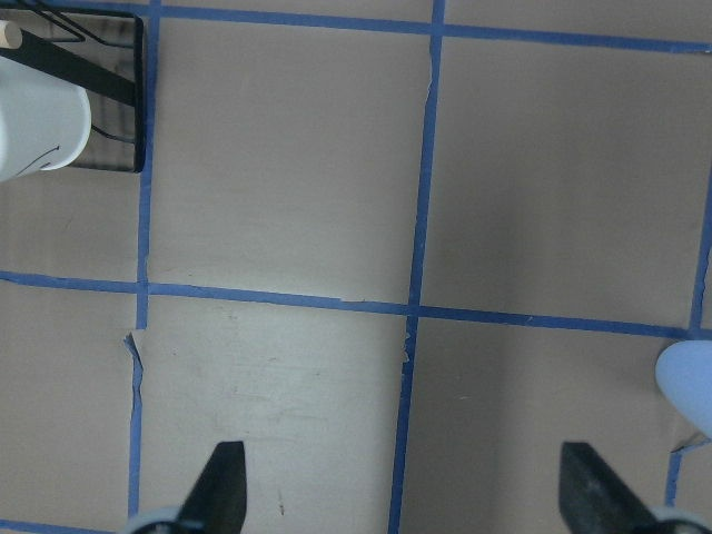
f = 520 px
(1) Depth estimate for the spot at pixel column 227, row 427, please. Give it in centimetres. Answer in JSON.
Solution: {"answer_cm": 46.7}
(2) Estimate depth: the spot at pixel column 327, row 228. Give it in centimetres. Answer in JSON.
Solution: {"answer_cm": 44.8}
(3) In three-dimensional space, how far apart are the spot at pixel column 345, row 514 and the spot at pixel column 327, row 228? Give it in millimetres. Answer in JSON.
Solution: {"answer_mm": 260}
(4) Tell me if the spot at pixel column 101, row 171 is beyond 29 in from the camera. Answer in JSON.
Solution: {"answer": false}
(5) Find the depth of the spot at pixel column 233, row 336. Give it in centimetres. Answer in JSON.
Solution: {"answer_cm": 45.9}
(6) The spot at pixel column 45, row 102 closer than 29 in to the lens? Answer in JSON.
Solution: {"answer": true}
